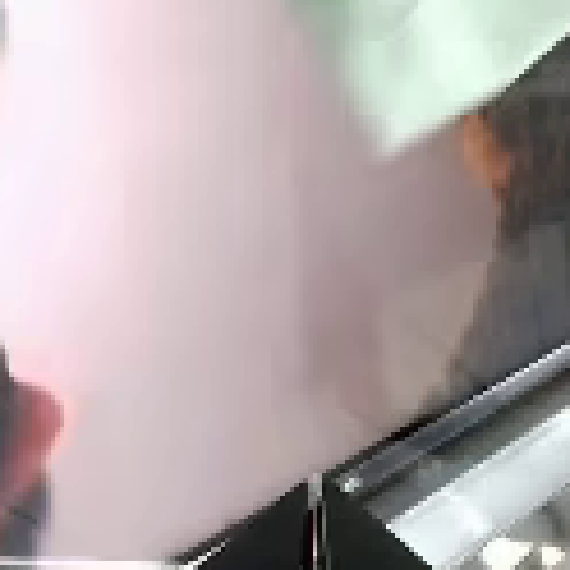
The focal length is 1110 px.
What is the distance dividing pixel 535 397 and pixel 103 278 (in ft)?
0.91

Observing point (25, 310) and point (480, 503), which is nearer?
point (25, 310)

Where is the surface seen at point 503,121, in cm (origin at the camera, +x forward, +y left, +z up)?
(54.7, -10.7, 8.0)

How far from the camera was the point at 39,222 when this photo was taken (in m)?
0.38

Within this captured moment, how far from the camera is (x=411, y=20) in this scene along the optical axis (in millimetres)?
495

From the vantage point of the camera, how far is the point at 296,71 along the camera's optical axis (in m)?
0.46

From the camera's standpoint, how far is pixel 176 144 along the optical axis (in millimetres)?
420

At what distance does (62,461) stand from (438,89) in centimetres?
24.3

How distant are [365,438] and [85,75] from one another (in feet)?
0.68

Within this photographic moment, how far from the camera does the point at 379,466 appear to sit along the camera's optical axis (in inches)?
20.07

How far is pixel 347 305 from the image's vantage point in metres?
0.48

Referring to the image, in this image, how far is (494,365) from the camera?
560 mm

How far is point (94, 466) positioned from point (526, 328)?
0.26 meters

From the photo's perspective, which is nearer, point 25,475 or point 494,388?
point 25,475

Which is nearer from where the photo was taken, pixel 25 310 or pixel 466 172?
pixel 25 310

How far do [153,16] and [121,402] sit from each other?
0.14 meters

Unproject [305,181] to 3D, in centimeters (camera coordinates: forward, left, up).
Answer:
(46.2, -0.9, 4.3)

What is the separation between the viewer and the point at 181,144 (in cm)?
42.1

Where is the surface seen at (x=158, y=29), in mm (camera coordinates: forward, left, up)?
(411, 46, 93)

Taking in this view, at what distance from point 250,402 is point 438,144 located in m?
0.15

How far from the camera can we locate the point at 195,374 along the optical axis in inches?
16.98
